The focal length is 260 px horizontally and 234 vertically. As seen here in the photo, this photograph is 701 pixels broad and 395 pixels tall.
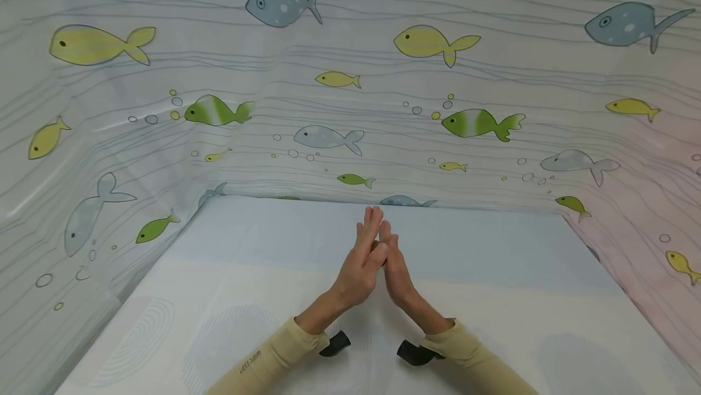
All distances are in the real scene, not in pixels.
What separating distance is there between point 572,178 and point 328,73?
25.88 inches

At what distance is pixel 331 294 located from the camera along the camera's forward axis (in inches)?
14.30

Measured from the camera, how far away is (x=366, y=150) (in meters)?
0.634

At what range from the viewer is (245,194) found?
74.4 centimetres

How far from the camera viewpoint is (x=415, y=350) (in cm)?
38.6

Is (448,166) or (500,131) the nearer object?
(500,131)

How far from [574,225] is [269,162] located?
0.828 metres

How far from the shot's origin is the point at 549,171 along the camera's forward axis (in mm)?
640

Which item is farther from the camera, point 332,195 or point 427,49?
point 332,195

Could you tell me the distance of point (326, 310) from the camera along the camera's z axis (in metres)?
0.347

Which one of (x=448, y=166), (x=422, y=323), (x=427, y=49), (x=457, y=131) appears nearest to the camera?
(x=422, y=323)

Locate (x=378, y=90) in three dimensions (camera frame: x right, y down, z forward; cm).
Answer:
(4.7, -24.5, 53.1)

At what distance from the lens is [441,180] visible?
67.5cm

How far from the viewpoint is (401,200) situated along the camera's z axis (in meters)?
0.731

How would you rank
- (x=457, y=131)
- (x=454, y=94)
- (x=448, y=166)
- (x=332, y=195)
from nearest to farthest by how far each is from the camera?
(x=454, y=94), (x=457, y=131), (x=448, y=166), (x=332, y=195)

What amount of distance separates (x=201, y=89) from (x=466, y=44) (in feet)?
1.695

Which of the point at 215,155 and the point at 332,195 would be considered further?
the point at 332,195

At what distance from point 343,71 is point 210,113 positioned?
302 mm

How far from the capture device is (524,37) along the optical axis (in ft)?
1.454

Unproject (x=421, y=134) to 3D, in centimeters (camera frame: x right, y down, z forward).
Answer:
(15.2, -16.1, 59.0)

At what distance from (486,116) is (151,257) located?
788 millimetres

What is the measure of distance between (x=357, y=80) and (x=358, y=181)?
0.278 metres

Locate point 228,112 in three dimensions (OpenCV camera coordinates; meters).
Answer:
(-0.274, -0.203, 0.552)
